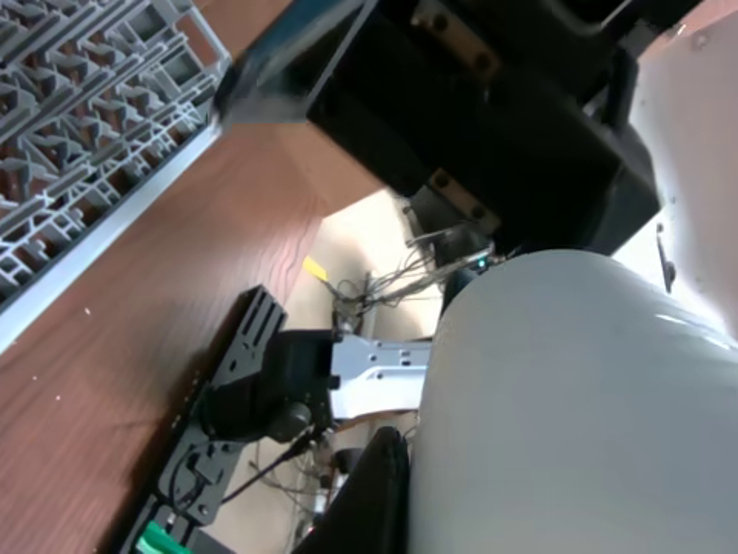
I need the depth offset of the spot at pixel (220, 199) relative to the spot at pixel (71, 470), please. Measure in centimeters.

30.2 cm

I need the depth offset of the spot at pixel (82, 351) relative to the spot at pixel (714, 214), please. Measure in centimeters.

-325.2 cm

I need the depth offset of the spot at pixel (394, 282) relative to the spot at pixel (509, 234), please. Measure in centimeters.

303.3 cm

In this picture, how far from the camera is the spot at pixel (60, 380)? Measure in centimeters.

42.1 cm

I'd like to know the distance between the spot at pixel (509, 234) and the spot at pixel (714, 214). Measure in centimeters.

443.5 cm

